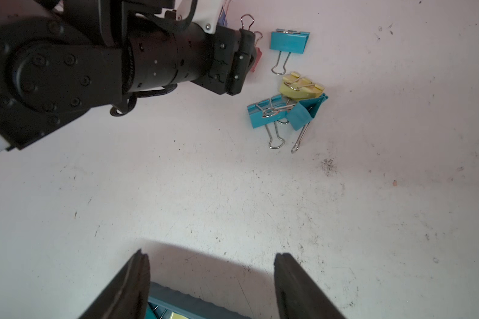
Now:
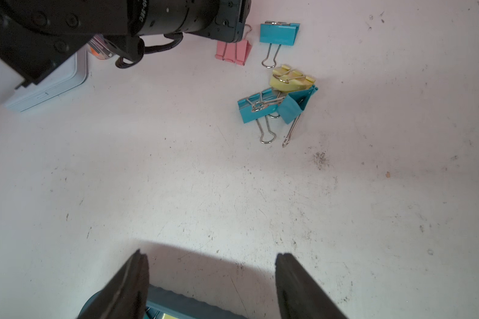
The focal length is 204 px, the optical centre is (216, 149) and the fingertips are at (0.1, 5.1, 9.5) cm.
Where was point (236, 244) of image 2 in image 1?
[244, 247]
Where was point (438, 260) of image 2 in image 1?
[443, 268]
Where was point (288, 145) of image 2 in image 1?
[297, 151]
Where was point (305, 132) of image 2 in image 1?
[314, 139]
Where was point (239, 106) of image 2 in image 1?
[248, 111]
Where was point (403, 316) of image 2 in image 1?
out of view
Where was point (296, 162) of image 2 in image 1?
[304, 168]
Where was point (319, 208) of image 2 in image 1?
[326, 214]
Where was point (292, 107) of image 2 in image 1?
[302, 114]
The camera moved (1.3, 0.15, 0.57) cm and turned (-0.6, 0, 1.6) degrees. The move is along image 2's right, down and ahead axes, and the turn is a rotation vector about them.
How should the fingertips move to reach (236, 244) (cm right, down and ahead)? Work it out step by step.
Match in image 1: (244, 247)
Lens distortion: small, but non-square pixels can throw off triangulation
Depth by eye ≈ 25.8 cm
Right of the camera ≈ 2.6 cm
Down from the camera ≈ 11.2 cm
From the fingertips = (right, down, depth) − fingertips = (2.6, 11.2, 25.8) − (0.1, 5.1, 9.5) = (2.5, 6.1, 16.3) cm
Would closing now pinch that exact spot? no
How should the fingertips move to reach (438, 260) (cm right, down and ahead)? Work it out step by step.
Match in image 1: (443, 268)
Lens distortion: small
With the camera's turn undone = (443, 268) rotated by (0.6, 0, -1.6) degrees = (445, 259)
Shift in x = 445 − 438 = 7 px, too small to triangulate
Depth by eye ≈ 20.4 cm
Right of the camera ≈ 22.3 cm
Down from the camera ≈ 10.3 cm
From the fingertips = (right, down, depth) − fingertips = (22.3, 10.3, 20.4) − (0.1, 5.1, 9.5) = (22.2, 5.2, 10.9) cm
Would closing now pinch that exact spot? no
